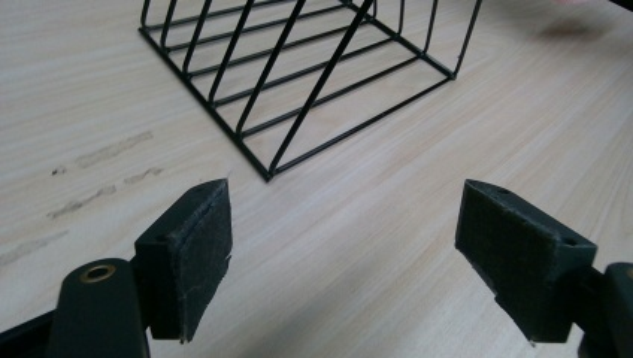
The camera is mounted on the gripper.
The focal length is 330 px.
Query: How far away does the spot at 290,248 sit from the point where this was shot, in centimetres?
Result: about 16.0 cm
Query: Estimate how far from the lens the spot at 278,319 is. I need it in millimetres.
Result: about 140 mm
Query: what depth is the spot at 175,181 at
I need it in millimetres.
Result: about 170 mm
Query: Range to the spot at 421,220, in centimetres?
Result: about 18.3 cm
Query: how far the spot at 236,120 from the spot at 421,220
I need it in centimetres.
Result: about 12.7 cm
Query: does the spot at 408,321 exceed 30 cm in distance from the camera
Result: no
